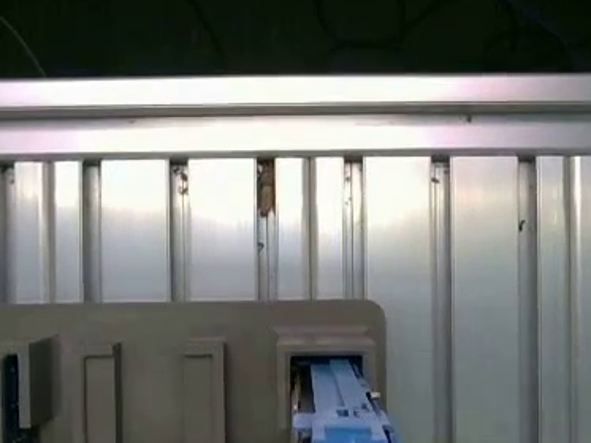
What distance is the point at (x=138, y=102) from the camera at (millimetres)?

About 290 millimetres

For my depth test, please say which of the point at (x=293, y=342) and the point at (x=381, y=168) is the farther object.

The point at (x=381, y=168)

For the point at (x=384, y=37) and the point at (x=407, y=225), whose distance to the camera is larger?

The point at (x=384, y=37)

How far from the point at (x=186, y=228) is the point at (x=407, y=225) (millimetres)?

About 101 millimetres

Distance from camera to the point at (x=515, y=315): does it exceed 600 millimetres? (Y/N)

N

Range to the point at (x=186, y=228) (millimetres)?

About 289 millimetres

